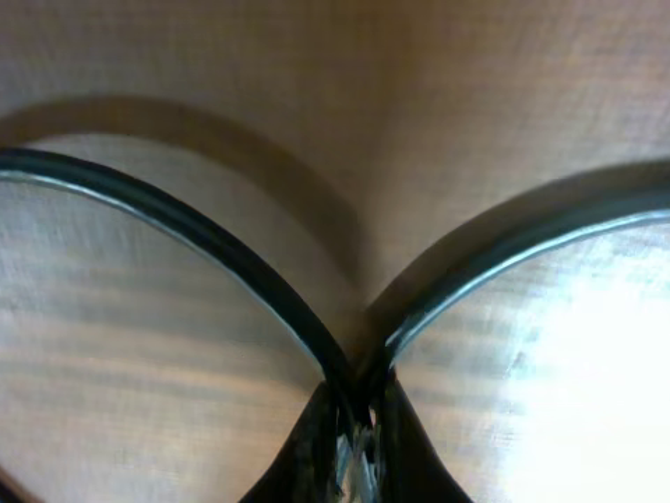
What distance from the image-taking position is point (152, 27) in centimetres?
6.8

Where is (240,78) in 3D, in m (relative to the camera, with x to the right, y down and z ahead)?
(-0.014, -0.026, 0.069)

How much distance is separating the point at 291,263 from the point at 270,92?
30mm

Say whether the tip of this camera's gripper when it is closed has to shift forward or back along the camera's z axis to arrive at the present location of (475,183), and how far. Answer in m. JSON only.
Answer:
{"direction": "back", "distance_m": 0.023}

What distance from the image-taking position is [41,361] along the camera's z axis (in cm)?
11.1

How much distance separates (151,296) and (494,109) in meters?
0.074

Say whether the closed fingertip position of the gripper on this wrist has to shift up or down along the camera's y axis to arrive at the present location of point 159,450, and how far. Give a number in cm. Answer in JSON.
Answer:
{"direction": "down", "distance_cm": 1.8}

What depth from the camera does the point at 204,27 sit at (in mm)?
67

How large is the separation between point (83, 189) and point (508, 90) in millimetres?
72

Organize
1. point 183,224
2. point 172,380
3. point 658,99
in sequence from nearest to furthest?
point 658,99 < point 183,224 < point 172,380

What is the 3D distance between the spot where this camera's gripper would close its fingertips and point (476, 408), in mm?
27

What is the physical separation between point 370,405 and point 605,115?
6.7 cm

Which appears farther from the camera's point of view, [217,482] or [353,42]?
[217,482]

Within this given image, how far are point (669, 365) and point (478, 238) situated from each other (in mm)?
46

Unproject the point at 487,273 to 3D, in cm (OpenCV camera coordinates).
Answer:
(2.6, 0.4, 7.7)

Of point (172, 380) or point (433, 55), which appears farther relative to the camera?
point (172, 380)

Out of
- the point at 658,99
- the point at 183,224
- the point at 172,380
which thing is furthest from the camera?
the point at 172,380

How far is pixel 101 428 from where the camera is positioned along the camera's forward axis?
0.121m

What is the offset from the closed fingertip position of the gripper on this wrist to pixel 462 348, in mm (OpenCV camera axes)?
(21, -15, -7)

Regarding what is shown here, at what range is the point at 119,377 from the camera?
109 mm

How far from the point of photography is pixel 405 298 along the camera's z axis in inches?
3.31

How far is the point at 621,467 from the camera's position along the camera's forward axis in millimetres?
98

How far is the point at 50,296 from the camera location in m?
0.099

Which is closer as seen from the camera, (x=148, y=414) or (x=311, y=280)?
(x=311, y=280)

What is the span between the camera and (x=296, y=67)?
0.220ft

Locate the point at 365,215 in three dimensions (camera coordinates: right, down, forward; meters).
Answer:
(0.005, -0.006, 0.077)

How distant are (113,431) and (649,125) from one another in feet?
0.442
